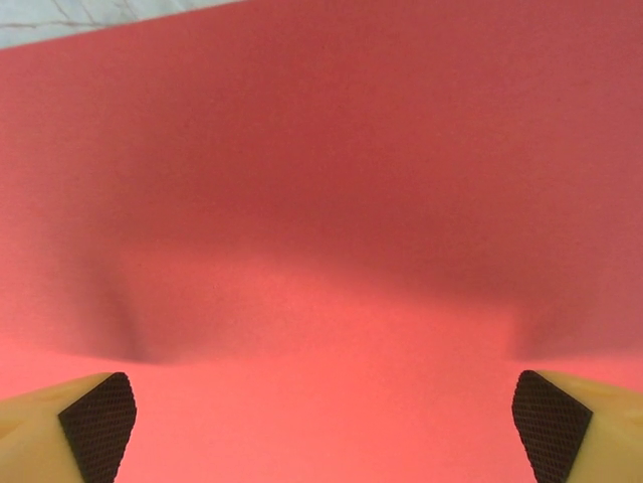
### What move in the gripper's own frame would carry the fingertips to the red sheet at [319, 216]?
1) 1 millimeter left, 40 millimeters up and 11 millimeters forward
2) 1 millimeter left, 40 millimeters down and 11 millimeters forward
1

